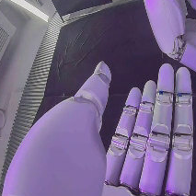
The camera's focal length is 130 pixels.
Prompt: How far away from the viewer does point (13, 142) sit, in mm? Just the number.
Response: 1130

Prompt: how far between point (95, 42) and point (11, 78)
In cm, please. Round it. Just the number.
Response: 128

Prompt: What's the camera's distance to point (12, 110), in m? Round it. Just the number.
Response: 1.31

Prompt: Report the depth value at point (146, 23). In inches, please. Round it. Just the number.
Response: 34

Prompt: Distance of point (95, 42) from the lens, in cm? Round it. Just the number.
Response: 105

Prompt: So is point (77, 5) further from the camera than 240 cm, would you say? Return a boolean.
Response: false

